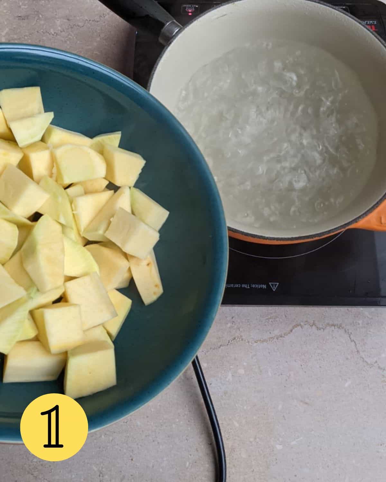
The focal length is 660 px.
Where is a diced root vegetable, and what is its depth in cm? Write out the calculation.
Pixel: (44, 255)
Endpoints: (44, 214), (45, 291)
Size in pixels = sqrt((45 - 44)**2 + (291 - 214)**2) = 77 px
True size ~ 4.8 cm
Distance = focal length * true size / size in pixels = 660 * 4.8 / 77 = 41.1 cm
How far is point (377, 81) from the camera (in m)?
0.506
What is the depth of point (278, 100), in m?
0.527
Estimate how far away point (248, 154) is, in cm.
51.8
